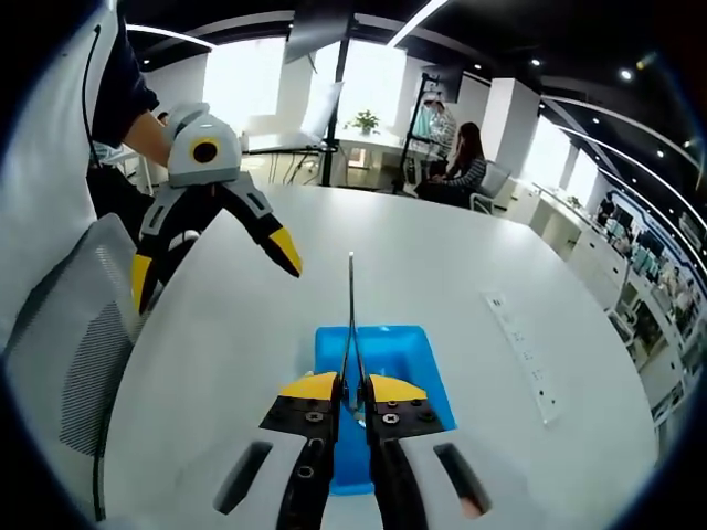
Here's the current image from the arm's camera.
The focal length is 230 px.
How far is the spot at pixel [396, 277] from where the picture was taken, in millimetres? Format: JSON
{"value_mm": 403}

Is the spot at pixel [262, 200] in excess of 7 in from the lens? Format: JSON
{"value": true}

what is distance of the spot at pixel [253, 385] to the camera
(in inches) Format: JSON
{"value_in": 8}

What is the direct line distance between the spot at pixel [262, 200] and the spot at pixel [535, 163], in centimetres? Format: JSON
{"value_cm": 500}

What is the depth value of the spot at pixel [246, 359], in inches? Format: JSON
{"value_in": 9}

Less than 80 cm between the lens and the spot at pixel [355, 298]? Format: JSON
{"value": true}

